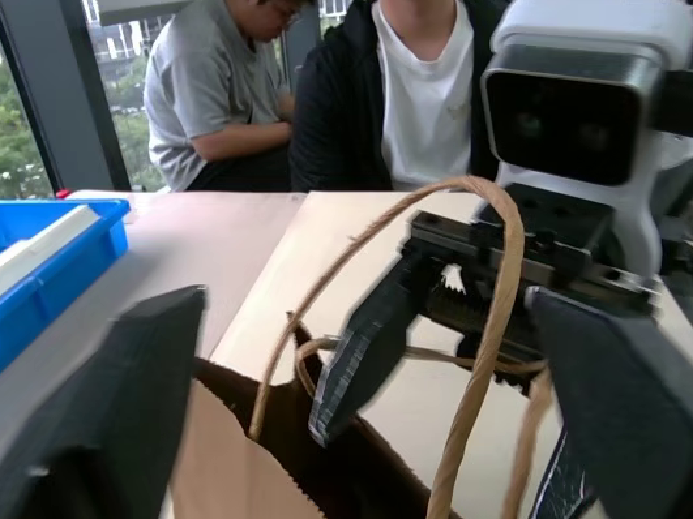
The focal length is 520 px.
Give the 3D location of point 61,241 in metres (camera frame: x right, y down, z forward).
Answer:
(-0.281, -0.017, 0.497)

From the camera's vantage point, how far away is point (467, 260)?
16.8cm

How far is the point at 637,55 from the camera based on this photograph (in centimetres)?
13.4

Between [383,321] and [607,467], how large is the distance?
8.3cm

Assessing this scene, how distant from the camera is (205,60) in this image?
1202 millimetres

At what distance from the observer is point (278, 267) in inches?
21.53

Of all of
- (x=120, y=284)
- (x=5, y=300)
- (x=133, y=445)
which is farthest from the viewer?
(x=120, y=284)

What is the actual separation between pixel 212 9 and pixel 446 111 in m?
0.67

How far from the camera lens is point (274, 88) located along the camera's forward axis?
1438 millimetres

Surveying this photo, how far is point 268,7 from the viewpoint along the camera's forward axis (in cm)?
121.9

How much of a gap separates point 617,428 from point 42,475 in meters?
0.08

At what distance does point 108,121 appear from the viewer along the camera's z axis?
1145 mm

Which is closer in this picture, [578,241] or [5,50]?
[578,241]

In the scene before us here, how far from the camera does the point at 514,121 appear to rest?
0.15m

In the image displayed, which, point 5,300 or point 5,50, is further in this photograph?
point 5,50

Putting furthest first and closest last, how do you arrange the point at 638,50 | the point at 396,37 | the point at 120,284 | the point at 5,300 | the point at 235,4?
the point at 235,4 → the point at 396,37 → the point at 120,284 → the point at 5,300 → the point at 638,50

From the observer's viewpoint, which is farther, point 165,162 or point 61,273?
point 165,162

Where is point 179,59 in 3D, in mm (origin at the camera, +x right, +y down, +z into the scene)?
(-387, -462, 1190)

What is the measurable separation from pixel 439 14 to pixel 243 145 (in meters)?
0.60

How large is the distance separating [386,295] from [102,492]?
0.11 m

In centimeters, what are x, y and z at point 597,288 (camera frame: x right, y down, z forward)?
(7.3, 0.9, 15.3)

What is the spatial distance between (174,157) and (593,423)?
1408mm

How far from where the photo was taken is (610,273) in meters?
0.16
